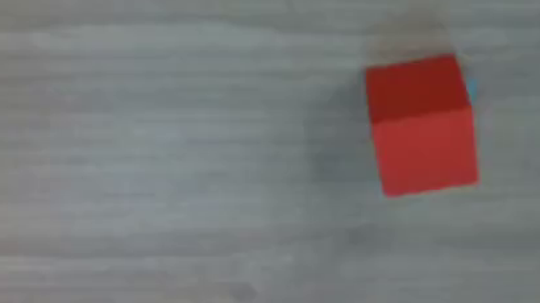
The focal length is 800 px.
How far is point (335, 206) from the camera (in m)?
0.246
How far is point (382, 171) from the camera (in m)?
0.206
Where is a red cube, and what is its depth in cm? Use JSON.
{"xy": [420, 108], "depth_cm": 20.0}
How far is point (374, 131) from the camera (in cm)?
19.9
